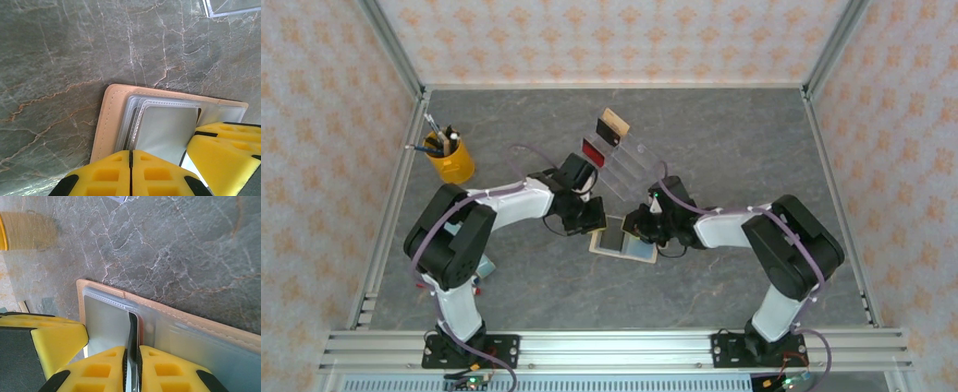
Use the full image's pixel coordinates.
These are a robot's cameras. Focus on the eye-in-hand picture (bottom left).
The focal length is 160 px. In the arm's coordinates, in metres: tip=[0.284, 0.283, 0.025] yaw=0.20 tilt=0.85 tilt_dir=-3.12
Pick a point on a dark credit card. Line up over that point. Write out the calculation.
Dark credit card: pixel (133, 326)
Where the gripper would land: (133, 352)
Offset right in the image ≈ -0.002 m
Offset up in the image ≈ 0.016 m
Image right, in the arm's axes = (cos(yaw), sin(yaw)) = (cos(0.20), sin(0.20)) = (0.980, 0.199)
Image up, in the arm's axes = (-sin(yaw), cos(yaw)) = (-0.199, 0.980)
Move = offset right × image right + offset up × image up = -0.002 × (0.980, 0.199) + 0.016 × (-0.199, 0.980) = (-0.005, 0.015) m
Target = tip + move = (0.284, 0.283) + (-0.005, 0.015) = (0.279, 0.298) m
Distance to move = √((-0.005)² + 0.015²) = 0.016 m
Lined up to begin with (within 0.02 m)? 0.016 < 0.02, so yes
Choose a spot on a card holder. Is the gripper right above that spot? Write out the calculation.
Card holder: pixel (195, 320)
Where the gripper would land: (133, 352)
Offset right in the image ≈ 0.031 m
Offset up in the image ≈ 0.031 m
Image right, in the arm's axes = (cos(yaw), sin(yaw)) = (cos(0.20), sin(0.20)) = (0.980, 0.199)
Image up, in the arm's axes = (-sin(yaw), cos(yaw)) = (-0.199, 0.980)
Move = offset right × image right + offset up × image up = 0.031 × (0.980, 0.199) + 0.031 × (-0.199, 0.980) = (0.024, 0.037) m
Target = tip + move = (0.284, 0.283) + (0.024, 0.037) = (0.308, 0.320) m
Distance to move = √(0.024² + 0.037²) = 0.044 m
Lined up (within 0.02 m)? 0.044 ≥ 0.02, so no
